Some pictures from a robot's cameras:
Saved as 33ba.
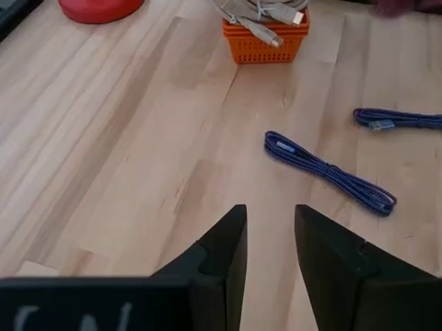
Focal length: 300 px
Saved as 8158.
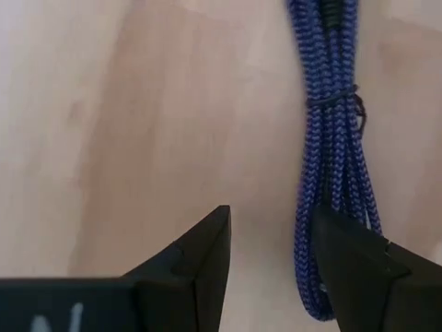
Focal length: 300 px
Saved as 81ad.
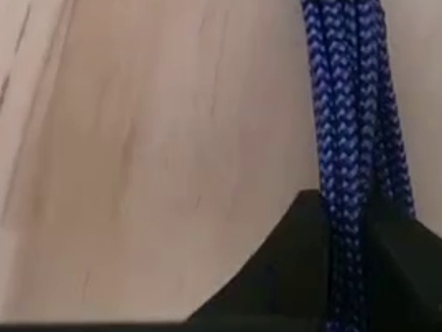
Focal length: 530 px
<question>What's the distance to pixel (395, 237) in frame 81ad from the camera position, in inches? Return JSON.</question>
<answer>{"value_in": 3.2}</answer>
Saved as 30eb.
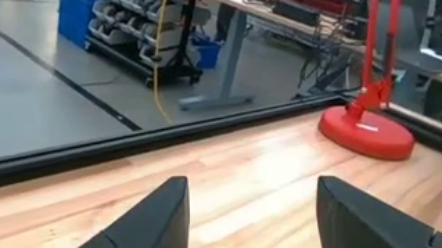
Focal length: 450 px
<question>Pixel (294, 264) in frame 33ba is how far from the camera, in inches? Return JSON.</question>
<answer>{"value_in": 11.7}</answer>
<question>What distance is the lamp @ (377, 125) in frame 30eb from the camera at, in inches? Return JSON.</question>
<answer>{"value_in": 28.2}</answer>
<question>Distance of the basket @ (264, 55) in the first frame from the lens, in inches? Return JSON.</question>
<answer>{"value_in": 16.8}</answer>
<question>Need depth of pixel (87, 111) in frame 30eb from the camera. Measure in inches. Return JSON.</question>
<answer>{"value_in": 104.9}</answer>
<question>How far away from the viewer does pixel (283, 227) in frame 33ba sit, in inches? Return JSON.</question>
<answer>{"value_in": 12.5}</answer>
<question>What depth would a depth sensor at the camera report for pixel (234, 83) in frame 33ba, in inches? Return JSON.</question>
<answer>{"value_in": 16.8}</answer>
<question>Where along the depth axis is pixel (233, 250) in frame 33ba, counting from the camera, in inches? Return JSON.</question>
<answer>{"value_in": 2.8}</answer>
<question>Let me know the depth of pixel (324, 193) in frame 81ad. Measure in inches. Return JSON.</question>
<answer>{"value_in": 3.8}</answer>
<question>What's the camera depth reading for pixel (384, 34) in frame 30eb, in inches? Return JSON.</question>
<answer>{"value_in": 27.2}</answer>
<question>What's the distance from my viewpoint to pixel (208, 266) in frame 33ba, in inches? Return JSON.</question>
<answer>{"value_in": 2.5}</answer>
